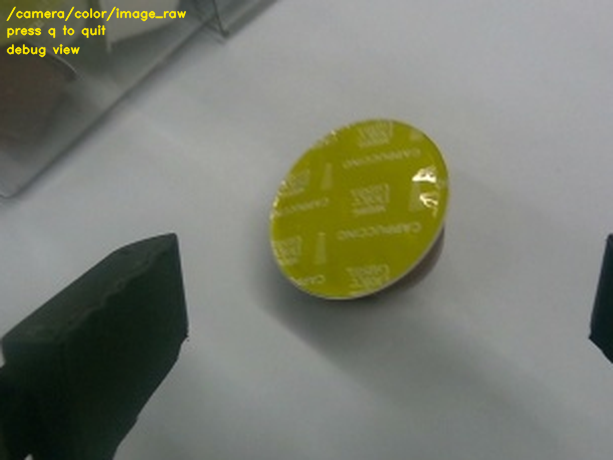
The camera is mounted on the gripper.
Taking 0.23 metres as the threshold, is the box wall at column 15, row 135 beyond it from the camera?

No

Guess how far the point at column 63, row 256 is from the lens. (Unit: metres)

0.155

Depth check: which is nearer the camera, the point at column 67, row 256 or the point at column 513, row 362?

point at column 513, row 362

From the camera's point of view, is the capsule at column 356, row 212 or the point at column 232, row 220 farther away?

point at column 232, row 220

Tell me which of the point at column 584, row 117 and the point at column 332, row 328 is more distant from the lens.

point at column 584, row 117

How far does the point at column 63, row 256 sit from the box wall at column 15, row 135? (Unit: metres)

0.043

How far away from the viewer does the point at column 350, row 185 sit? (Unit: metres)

0.120

